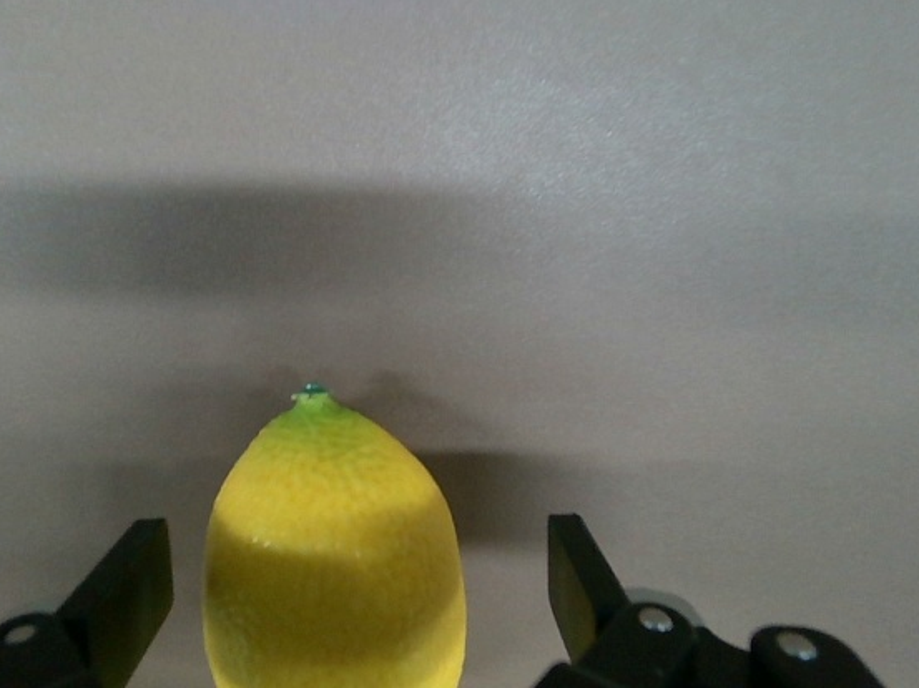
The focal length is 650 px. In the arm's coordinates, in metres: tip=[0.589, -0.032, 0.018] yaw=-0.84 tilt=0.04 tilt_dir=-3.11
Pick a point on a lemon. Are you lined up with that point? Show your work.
Lemon: pixel (334, 547)
Spot straight below the gripper: (360, 525)
Offset right in the image ~ -0.003 m
Offset up in the image ~ 0.012 m (measured parallel to the ground, though from here the point appears below the landing spot)
Image right, in the arm's axes = (cos(yaw), sin(yaw)) = (cos(-0.84), sin(-0.84)) = (0.667, -0.745)
Image up, in the arm's axes = (-sin(yaw), cos(yaw)) = (0.745, 0.667)
Move = offset right * image right + offset up * image up = -0.003 * (0.667, -0.745) + 0.012 * (0.745, 0.667) = (0.007, 0.010) m
New position = tip + move = (0.589, -0.032) + (0.007, 0.010) = (0.596, -0.022) m
Distance to move = sqrt(0.007**2 + 0.010**2) = 0.012 m
Lined up (within 0.02 m)? 0.012 < 0.02, so yes
